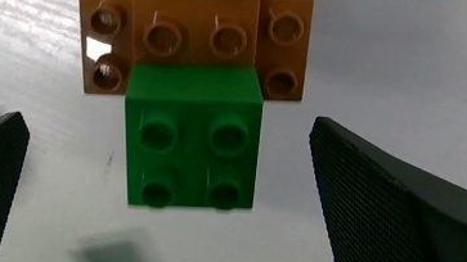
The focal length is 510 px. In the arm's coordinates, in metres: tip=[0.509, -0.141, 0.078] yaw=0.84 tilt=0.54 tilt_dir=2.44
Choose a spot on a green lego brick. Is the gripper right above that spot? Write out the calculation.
Green lego brick: at (192, 114)
Spot straight below the gripper: (166, 123)
Offset right in the picture ≈ 0.008 m
Offset up in the picture ≈ 0.017 m
Picture right, in the arm's axes = (cos(yaw), sin(yaw)) = (cos(0.84), sin(0.84)) = (0.667, 0.745)
Picture up, in the arm's axes = (-sin(yaw), cos(yaw)) = (-0.745, 0.667)
Move = offset right × picture right + offset up × picture up = 0.008 × (0.667, 0.745) + 0.017 × (-0.745, 0.667) = (-0.007, 0.017) m
Target = tip + move = (0.509, -0.141) + (-0.007, 0.017) = (0.502, -0.124) m
Distance to move = √((-0.007)² + 0.017²) = 0.018 m
Lined up (within 0.02 m)? 0.018 < 0.02, so yes
